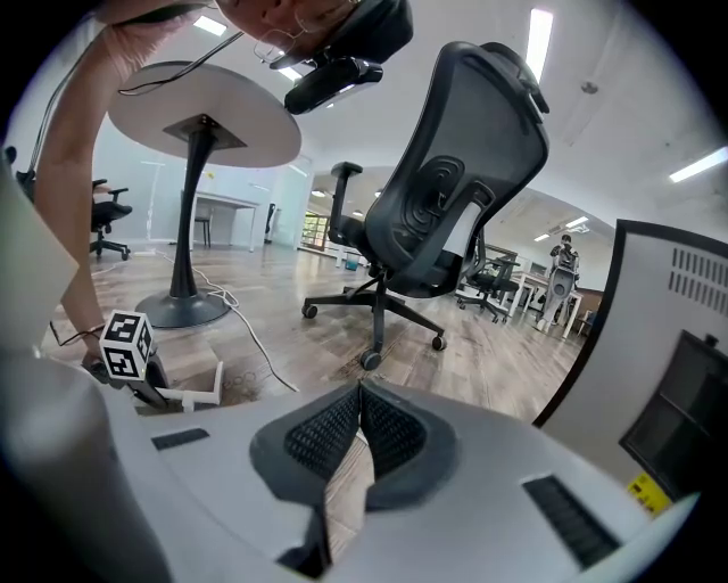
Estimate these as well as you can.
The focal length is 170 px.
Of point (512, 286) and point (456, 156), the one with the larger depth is point (512, 286).
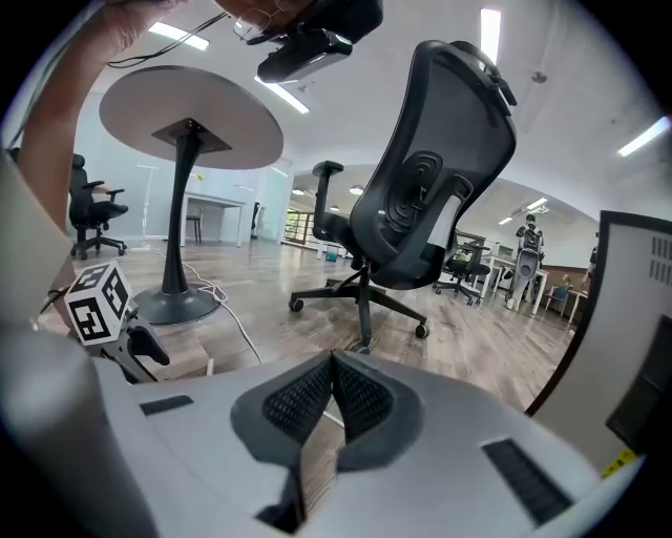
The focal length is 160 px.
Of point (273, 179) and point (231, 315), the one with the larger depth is point (273, 179).
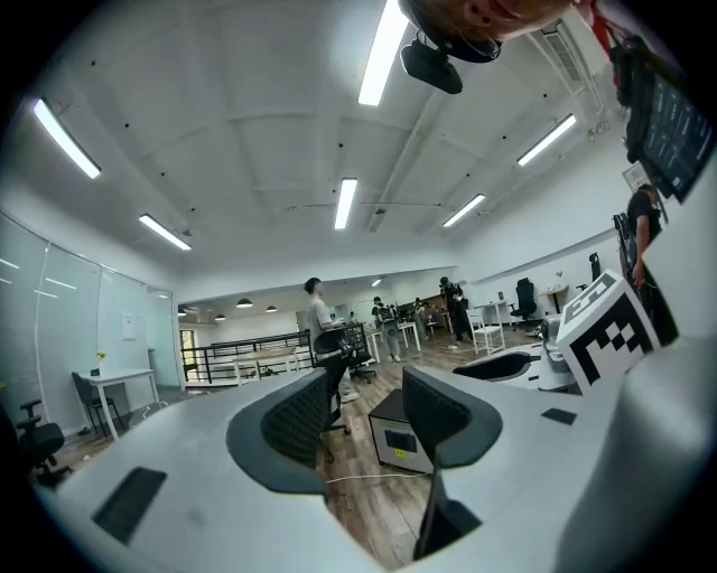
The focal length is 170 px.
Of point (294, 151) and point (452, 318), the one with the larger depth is point (452, 318).
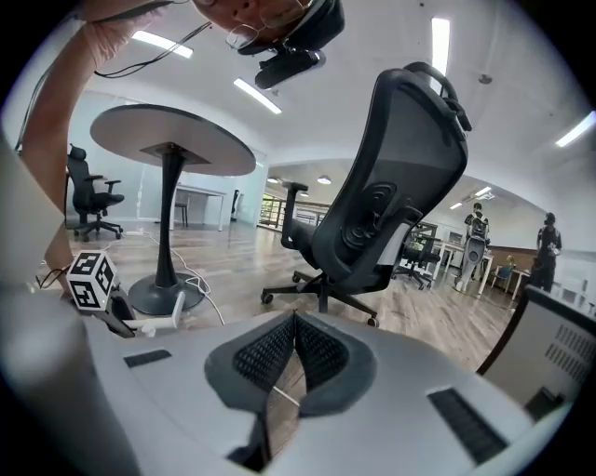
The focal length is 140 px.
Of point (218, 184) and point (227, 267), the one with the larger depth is point (218, 184).
